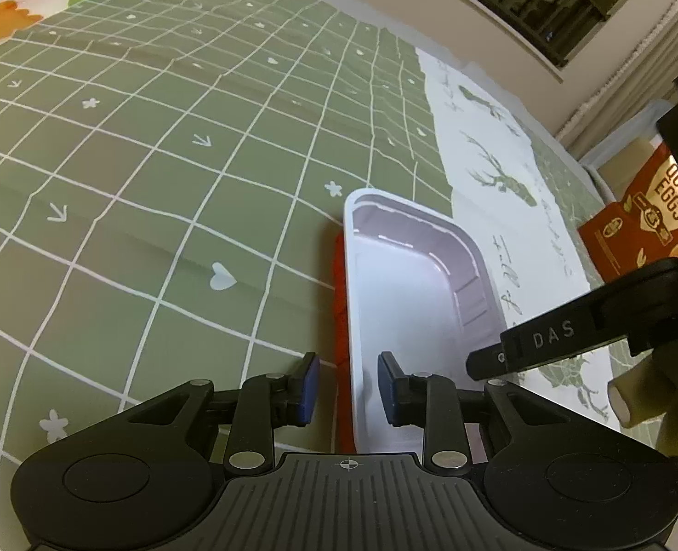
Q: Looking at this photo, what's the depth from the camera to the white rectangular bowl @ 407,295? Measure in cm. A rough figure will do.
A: 21 centimeters
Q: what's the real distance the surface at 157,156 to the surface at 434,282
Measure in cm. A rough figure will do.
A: 20 centimeters
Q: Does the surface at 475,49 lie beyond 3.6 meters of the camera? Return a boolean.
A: false
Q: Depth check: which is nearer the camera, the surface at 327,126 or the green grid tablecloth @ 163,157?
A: the green grid tablecloth @ 163,157
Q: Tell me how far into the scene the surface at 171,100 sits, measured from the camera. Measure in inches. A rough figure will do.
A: 9 inches
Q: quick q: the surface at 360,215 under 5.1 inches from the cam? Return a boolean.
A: false
